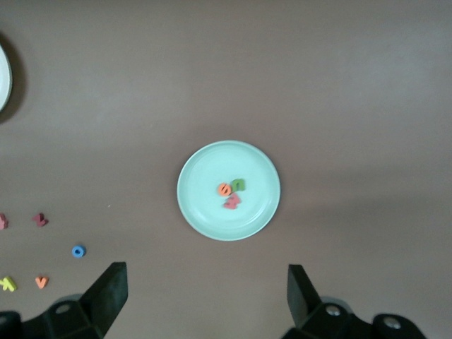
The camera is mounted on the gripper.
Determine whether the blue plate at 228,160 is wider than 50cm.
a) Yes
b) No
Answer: b
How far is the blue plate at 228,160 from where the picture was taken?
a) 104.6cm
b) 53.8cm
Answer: b
